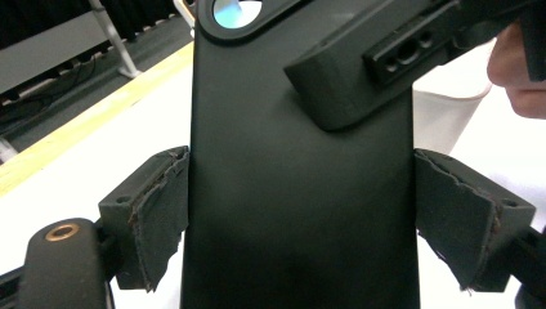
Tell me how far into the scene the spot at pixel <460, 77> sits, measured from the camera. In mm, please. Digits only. 200
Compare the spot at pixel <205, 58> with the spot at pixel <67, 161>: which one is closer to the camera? spot at pixel <205, 58>
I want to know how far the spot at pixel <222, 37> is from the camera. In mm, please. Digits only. 84
